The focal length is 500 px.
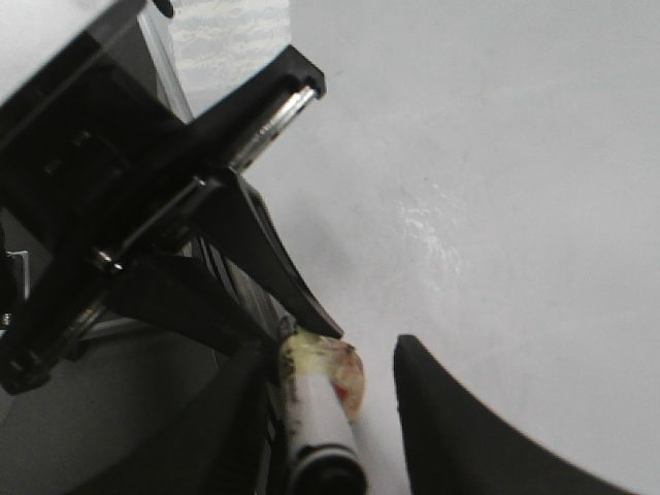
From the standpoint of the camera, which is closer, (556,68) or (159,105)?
(159,105)

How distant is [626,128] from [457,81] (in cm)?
10.6

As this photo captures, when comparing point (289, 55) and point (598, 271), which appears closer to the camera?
point (289, 55)

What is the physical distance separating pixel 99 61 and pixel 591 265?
0.217 metres

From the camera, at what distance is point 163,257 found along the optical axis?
0.176 m

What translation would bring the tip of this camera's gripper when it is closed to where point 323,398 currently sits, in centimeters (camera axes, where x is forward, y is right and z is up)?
(1.1, -0.3, -0.9)

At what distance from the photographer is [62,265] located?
17.1 cm

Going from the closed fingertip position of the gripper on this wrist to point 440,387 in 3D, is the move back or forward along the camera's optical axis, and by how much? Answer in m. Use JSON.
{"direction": "back", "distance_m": 0.029}

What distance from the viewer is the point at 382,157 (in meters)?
0.331

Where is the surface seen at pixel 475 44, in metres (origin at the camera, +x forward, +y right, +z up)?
(0.320, 0.089, 0.121)

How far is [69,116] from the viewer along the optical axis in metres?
0.167

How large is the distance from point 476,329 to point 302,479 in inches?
6.67

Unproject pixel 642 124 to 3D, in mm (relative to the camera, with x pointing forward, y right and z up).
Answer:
(242, 146, 53)

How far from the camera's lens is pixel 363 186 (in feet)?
1.083

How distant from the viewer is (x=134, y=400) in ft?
3.939

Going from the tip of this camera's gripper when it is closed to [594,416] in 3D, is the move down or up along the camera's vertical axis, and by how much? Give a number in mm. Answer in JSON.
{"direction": "down", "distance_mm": 43}

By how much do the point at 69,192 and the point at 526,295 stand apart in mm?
200

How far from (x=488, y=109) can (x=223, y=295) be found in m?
0.197

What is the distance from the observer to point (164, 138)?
173 millimetres

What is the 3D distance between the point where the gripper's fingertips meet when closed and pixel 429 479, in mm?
36

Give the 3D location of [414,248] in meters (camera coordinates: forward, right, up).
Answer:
(0.289, 0.046, -0.006)

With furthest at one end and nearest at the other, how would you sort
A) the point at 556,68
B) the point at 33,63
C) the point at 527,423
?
the point at 556,68 → the point at 527,423 → the point at 33,63

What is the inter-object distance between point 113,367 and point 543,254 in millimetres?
1236

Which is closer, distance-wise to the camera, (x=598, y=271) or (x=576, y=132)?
(x=598, y=271)

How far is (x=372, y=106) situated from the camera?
0.355m

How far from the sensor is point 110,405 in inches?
46.67

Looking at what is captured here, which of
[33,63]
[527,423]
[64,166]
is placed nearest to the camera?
[33,63]
